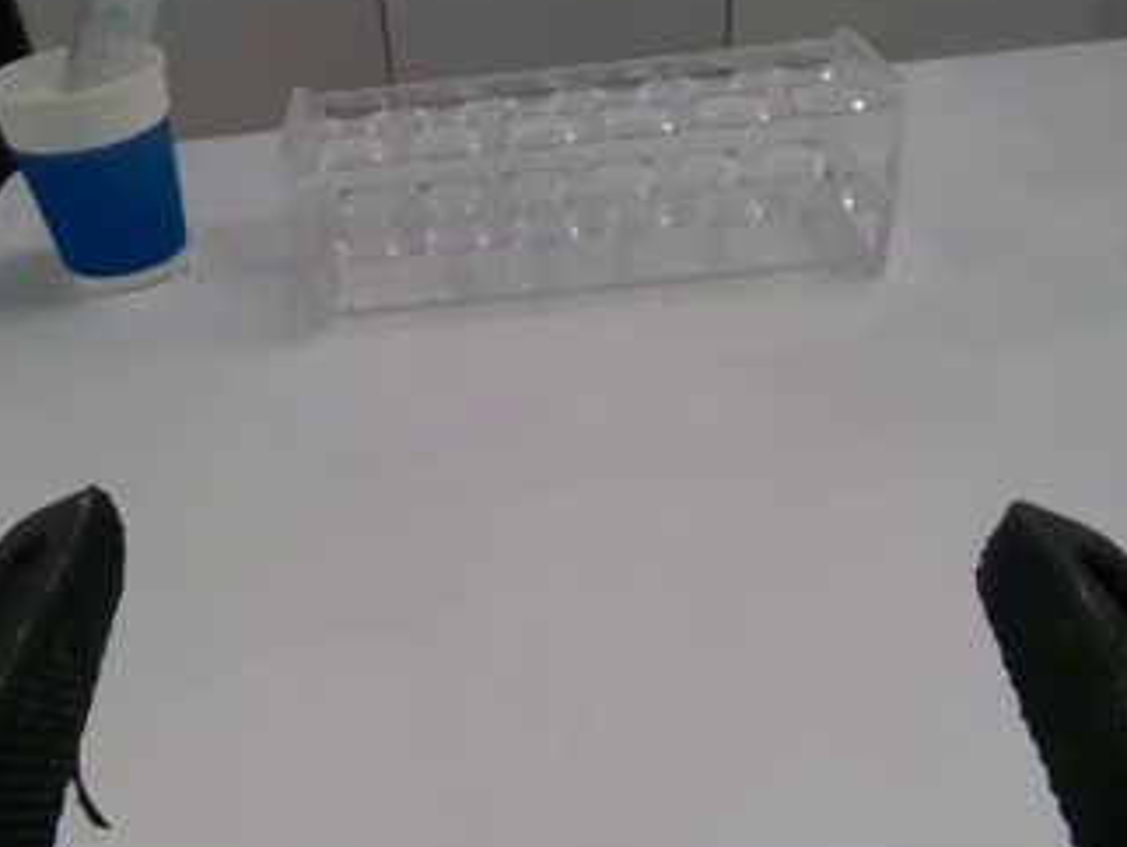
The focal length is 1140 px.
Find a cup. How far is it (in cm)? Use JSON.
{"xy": [89, 138], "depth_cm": 46.8}
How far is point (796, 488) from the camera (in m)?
0.36
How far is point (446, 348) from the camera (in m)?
0.45
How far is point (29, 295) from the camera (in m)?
0.53
